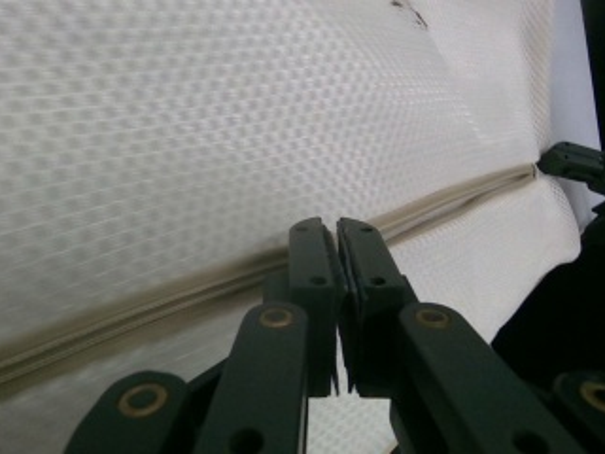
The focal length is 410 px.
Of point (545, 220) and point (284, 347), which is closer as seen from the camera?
point (284, 347)

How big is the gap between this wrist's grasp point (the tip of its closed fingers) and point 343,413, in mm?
65

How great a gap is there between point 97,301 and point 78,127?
0.044 metres

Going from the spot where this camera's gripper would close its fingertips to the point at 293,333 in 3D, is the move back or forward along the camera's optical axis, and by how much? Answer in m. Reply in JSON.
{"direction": "back", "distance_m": 0.047}

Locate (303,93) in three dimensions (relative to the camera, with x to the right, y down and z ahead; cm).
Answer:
(0.0, -5.0, 15.4)

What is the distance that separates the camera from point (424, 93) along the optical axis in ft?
0.699

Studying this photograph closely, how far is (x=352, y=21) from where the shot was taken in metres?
0.173

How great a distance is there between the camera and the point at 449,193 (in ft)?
0.755

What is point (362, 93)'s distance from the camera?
176 mm

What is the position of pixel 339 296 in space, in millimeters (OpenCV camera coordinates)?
(8, 14, 85)

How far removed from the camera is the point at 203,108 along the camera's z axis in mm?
126

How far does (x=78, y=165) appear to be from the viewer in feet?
0.331

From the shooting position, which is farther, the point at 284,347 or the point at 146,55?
the point at 146,55

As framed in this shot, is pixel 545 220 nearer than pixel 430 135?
No

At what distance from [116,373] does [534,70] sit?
1.153ft

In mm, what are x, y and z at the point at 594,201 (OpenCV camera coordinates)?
(267, -23, 380)

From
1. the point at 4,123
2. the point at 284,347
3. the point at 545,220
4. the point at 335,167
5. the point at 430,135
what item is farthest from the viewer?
the point at 545,220

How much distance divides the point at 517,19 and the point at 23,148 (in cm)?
33.2

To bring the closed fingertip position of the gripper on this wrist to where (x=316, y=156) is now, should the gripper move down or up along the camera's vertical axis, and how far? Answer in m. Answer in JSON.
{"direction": "up", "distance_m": 0.035}

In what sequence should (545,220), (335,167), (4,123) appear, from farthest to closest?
(545,220) → (335,167) → (4,123)

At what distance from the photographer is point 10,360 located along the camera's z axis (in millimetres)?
75

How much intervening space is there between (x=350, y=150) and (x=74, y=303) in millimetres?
119

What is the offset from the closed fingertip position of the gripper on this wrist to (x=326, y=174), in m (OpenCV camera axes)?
(0.003, -0.028, 0.048)

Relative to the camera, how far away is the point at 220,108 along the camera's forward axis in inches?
5.12

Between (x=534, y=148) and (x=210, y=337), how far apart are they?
0.304m

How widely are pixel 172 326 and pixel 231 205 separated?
0.153ft

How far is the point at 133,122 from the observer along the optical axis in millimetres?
111
